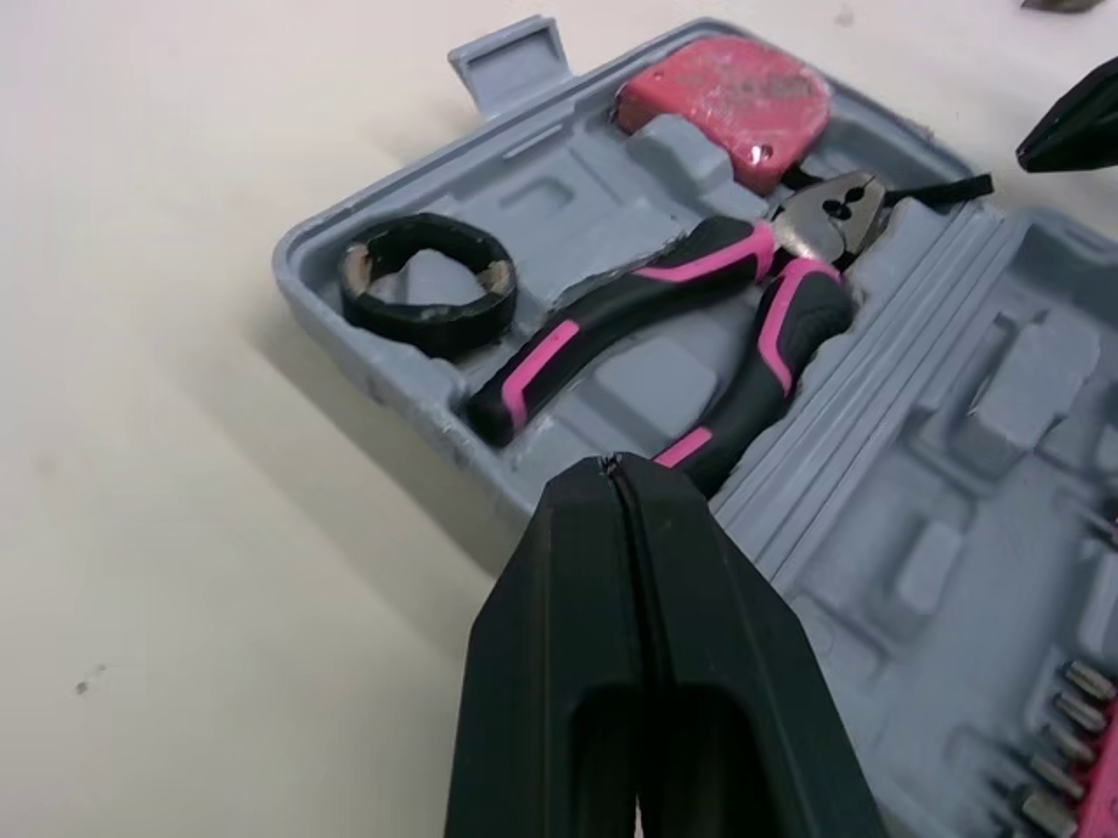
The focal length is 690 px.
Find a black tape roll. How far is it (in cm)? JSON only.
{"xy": [441, 330], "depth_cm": 15.6}
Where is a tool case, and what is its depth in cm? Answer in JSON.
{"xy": [917, 505], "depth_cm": 15.7}
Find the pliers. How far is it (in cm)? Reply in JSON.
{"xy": [828, 222], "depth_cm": 20.3}
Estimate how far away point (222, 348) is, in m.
0.167
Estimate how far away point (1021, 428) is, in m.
0.167
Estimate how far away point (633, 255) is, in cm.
18.6
